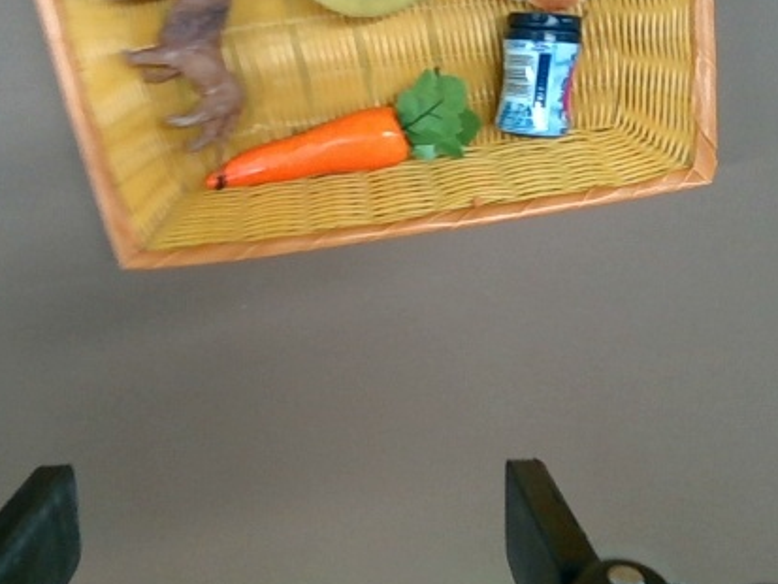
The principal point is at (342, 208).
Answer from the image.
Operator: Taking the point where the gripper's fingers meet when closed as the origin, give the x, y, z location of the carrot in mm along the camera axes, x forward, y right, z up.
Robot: (326, 5, 100)
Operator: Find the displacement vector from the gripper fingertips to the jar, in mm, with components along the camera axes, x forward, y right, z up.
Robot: (297, 137, 144)
